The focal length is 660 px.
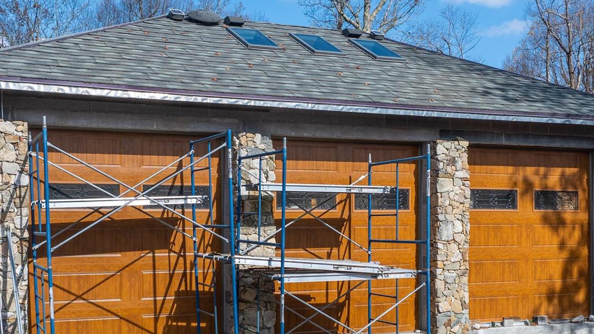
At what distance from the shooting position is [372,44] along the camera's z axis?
1318 centimetres

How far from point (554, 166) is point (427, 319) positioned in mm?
4099

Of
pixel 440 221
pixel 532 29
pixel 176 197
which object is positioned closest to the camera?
pixel 176 197

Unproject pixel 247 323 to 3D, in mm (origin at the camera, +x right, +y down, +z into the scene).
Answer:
(-682, 2161, 9024)

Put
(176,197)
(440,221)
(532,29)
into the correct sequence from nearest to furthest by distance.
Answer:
(176,197) < (440,221) < (532,29)

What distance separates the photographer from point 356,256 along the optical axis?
10.1 m

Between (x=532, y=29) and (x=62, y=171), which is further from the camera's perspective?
(x=532, y=29)

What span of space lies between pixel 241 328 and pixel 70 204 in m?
2.93

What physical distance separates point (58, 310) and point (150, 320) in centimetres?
122

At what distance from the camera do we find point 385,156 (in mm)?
10350

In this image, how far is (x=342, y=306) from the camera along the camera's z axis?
10.0 m

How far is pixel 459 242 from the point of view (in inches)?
401

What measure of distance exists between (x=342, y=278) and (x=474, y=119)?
366cm

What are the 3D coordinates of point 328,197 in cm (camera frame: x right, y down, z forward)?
(47, 46, 997)

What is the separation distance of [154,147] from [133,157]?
325 mm

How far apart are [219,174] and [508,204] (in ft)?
16.1

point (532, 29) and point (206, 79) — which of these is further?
point (532, 29)

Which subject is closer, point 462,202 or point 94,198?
point 94,198

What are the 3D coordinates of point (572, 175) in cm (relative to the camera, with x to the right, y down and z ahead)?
(473, 15, 1156)

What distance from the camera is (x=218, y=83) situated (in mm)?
9039

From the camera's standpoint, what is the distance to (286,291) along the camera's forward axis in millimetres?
9486

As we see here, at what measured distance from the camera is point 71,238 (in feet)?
24.2

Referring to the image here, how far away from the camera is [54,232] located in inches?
335
